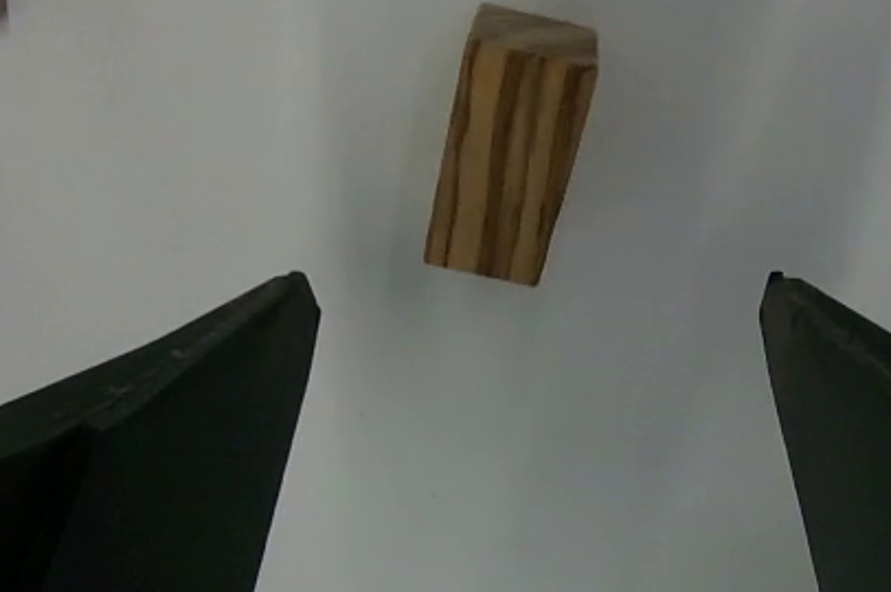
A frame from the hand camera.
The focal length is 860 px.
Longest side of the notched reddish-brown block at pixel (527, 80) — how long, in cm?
6.3 cm
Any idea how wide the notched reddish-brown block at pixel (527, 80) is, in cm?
2.9 cm
